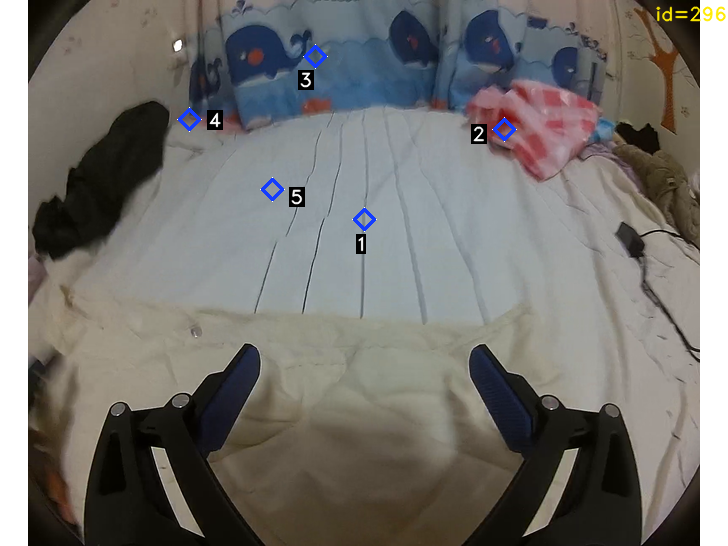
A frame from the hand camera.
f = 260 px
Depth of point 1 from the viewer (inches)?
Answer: ~13.5 inches
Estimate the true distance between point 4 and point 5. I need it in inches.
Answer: ~25.9 inches
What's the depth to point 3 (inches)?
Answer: ~23.1 inches
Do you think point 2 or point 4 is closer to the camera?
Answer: point 2
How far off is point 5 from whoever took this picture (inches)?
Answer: ~17.9 inches
